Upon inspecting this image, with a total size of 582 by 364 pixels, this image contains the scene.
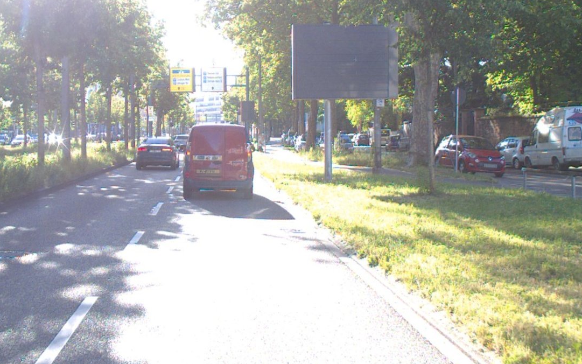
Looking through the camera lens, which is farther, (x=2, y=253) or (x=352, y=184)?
(x=352, y=184)

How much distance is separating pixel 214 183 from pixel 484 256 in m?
10.3

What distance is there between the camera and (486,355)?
6.33 metres

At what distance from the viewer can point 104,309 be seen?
7.76 m

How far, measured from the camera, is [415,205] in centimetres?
1731

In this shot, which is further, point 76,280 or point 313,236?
point 313,236

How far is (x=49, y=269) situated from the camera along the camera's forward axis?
1002cm

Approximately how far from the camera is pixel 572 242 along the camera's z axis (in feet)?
39.6

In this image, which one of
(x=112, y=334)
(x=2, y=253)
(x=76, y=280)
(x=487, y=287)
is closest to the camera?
(x=112, y=334)

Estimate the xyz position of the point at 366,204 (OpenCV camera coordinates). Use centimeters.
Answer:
(152, 42, 1765)

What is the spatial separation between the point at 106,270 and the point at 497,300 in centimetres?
456

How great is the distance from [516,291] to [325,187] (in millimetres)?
15175

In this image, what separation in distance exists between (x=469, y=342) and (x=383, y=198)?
12.5m

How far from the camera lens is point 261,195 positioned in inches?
912

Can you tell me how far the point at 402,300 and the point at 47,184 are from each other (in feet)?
52.0

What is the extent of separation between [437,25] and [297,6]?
22034mm

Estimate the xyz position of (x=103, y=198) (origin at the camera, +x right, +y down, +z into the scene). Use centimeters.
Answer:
(-451, 40, 2067)

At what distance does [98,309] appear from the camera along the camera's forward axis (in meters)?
7.82

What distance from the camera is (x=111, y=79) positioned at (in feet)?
159

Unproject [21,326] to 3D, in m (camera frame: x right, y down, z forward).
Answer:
(-2.18, 1.12, 6.96)

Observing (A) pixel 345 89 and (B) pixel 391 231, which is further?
(A) pixel 345 89

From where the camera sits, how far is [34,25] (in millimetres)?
27717

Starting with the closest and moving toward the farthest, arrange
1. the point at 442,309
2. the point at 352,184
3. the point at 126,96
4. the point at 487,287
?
the point at 442,309 < the point at 487,287 < the point at 352,184 < the point at 126,96
